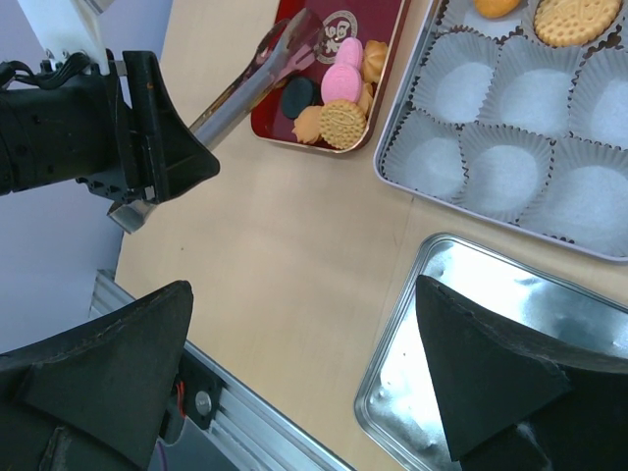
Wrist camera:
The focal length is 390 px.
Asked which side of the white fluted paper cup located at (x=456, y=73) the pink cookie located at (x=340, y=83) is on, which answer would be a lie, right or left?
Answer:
Right.
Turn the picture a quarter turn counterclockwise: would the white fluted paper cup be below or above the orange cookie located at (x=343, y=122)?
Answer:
Above.
